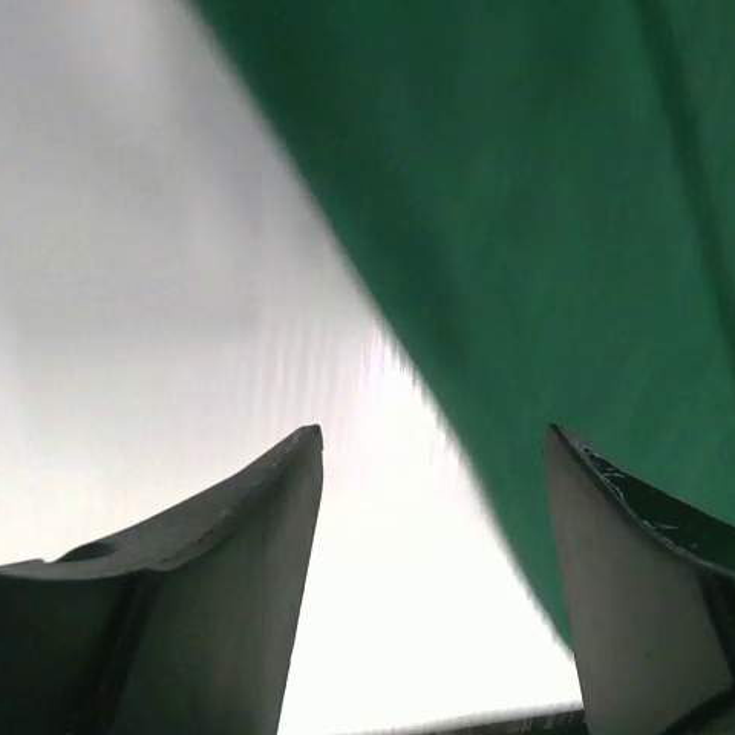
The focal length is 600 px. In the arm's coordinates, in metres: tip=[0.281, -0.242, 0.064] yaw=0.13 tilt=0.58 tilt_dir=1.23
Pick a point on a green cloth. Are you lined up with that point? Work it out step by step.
Green cloth: at (628, 221)
Going straight down, the gripper lands at: (382, 363)
Gap right in the picture ≈ 0.081 m
Gap up in the picture ≈ 0.043 m
Picture right, in the arm's axes = (cos(yaw), sin(yaw)) = (cos(0.13), sin(0.13)) = (0.992, 0.130)
Picture up, in the arm's axes = (-sin(yaw), cos(yaw)) = (-0.130, 0.992)
Move = gap right × picture right + gap up × picture up = 0.081 × (0.992, 0.130) + 0.043 × (-0.130, 0.992) = (0.075, 0.053) m
New position = tip + move = (0.281, -0.242) + (0.075, 0.053) = (0.356, -0.189) m
Length of the move = √(0.075² + 0.053²) = 0.092 m
Lined up (within 0.02 m)? 0.092 ≥ 0.02, so no
